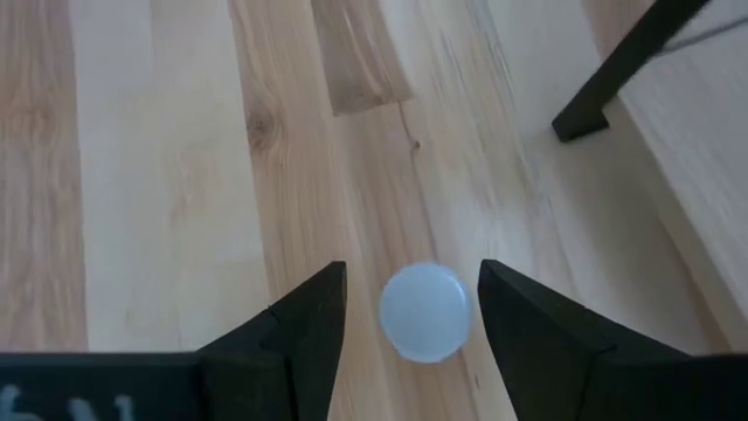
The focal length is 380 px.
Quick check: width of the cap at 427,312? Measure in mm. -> 26 millimeters wide.
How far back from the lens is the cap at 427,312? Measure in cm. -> Close to 10.4 centimeters.
